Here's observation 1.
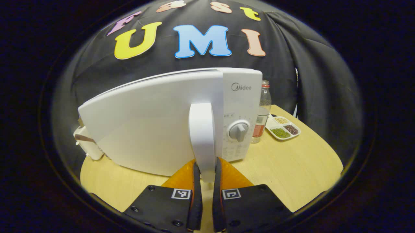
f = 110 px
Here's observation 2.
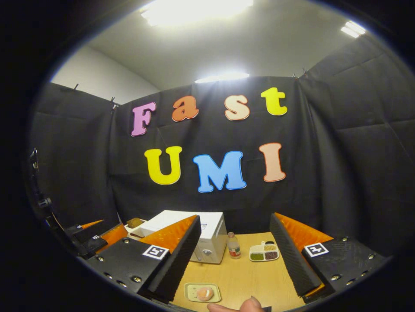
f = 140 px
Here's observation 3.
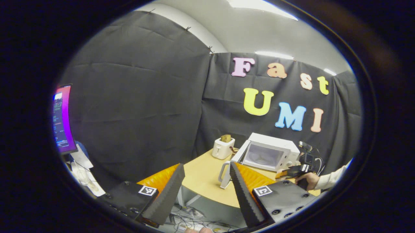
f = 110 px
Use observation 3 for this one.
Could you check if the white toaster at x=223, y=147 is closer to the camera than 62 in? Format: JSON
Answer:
{"estimate": true}
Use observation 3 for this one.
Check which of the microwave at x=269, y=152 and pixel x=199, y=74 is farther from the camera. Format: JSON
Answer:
{"estimate": "pixel x=199, y=74"}
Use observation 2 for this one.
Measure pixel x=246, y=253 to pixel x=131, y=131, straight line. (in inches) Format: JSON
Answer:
{"estimate_in": 53.1}
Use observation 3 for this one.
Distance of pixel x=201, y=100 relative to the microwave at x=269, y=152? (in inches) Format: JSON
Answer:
{"estimate_in": 41.2}
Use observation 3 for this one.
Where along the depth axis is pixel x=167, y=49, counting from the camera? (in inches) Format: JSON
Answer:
{"estimate_in": 27.3}
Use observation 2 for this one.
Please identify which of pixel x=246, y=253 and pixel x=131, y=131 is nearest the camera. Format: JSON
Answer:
{"estimate": "pixel x=246, y=253"}
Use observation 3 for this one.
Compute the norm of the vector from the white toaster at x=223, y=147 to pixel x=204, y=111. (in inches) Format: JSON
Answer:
{"estimate_in": 25.7}
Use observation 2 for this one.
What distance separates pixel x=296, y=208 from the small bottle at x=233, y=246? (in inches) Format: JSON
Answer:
{"estimate_in": 21.5}
